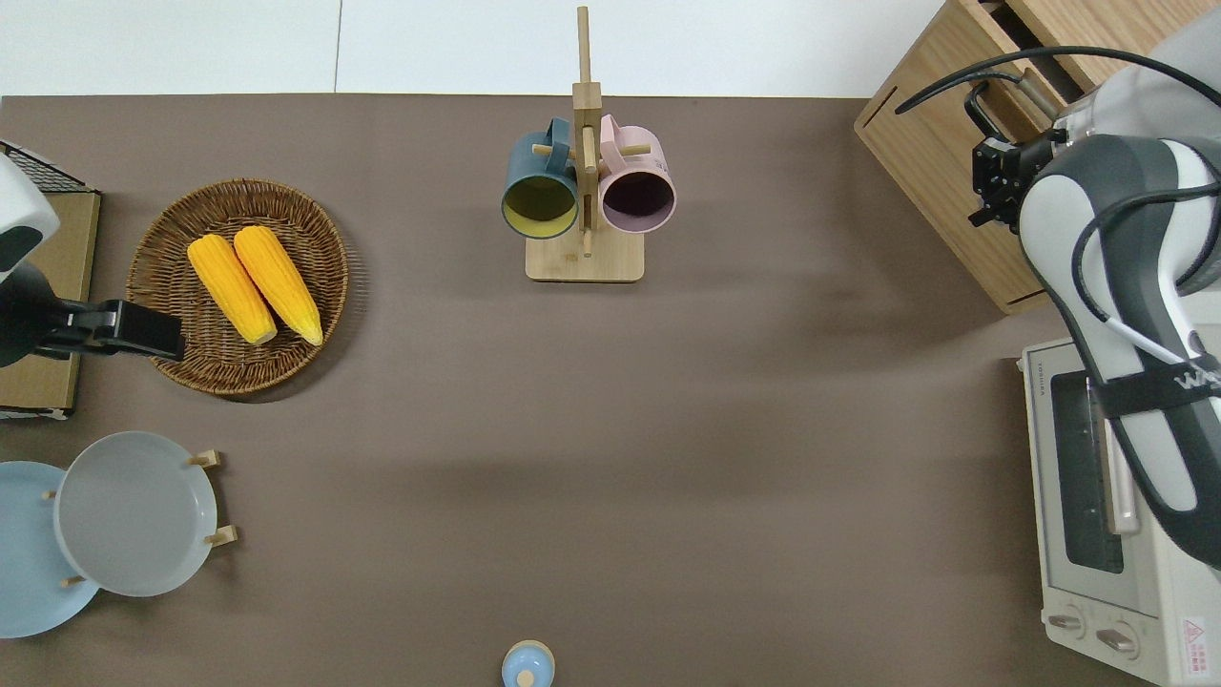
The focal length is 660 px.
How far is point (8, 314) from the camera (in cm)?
38.5
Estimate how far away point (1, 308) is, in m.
0.380
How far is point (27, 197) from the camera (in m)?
0.353
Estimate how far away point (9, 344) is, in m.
0.395
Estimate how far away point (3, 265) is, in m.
0.355
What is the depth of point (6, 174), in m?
0.354
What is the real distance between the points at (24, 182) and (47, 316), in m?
0.093
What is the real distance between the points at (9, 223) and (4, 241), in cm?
1.0
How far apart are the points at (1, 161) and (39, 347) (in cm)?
13.4
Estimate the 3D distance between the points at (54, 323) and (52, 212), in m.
0.093
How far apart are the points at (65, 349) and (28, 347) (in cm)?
3.7
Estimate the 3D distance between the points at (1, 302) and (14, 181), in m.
0.075
